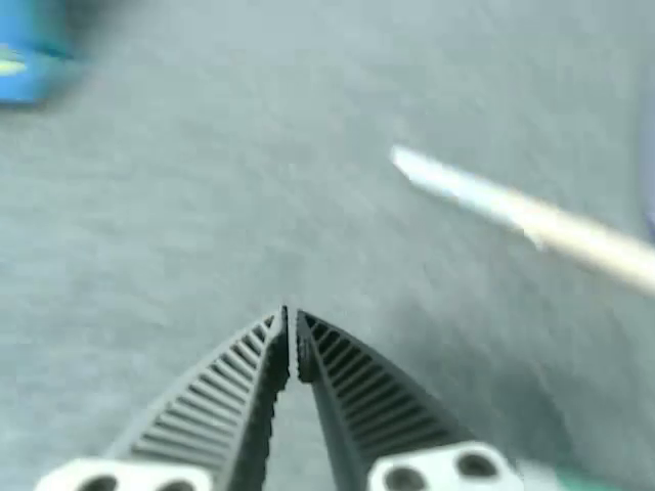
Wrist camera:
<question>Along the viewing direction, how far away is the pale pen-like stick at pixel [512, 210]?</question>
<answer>9.0 inches</answer>
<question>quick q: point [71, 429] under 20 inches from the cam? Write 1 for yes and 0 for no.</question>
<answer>1</answer>
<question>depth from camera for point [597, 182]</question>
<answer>9.3 inches</answer>
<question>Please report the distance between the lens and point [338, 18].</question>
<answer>13.3 inches</answer>
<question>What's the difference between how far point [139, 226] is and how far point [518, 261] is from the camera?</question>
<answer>1.8 inches</answer>
